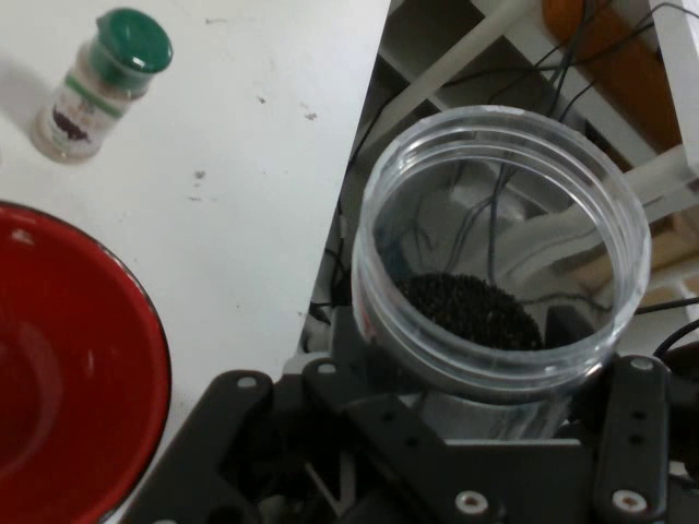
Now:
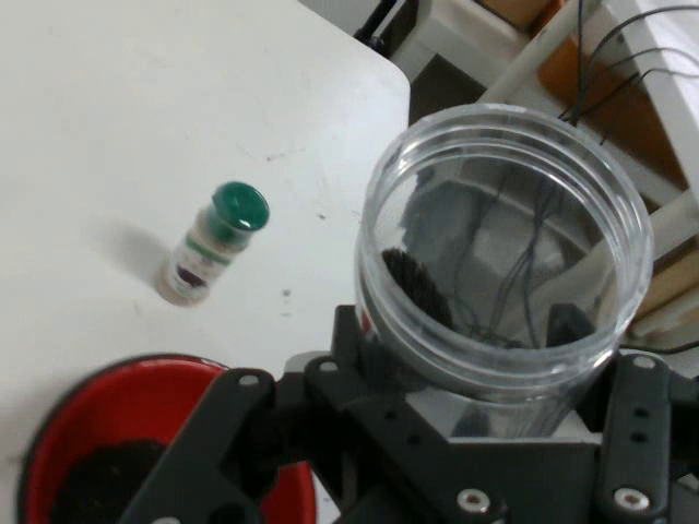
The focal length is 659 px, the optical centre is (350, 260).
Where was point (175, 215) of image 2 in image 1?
[73, 57]
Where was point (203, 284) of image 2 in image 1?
[85, 136]
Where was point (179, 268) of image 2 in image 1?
[55, 111]
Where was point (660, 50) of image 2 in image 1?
out of view
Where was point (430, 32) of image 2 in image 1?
out of view
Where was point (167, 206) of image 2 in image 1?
[65, 45]
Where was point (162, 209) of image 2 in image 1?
[57, 46]
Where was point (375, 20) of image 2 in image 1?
out of view
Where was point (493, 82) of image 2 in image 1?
[491, 11]
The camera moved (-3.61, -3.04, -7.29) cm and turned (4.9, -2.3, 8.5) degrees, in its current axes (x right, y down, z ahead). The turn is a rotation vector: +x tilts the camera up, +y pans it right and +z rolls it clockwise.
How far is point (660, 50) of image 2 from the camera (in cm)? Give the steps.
Same point in image 1: out of view, so can't triangulate
Depth by eye ~ 77.9 cm
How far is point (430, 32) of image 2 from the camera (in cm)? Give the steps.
Same point in image 1: out of view, so can't triangulate
Depth by eye ~ 116.4 cm
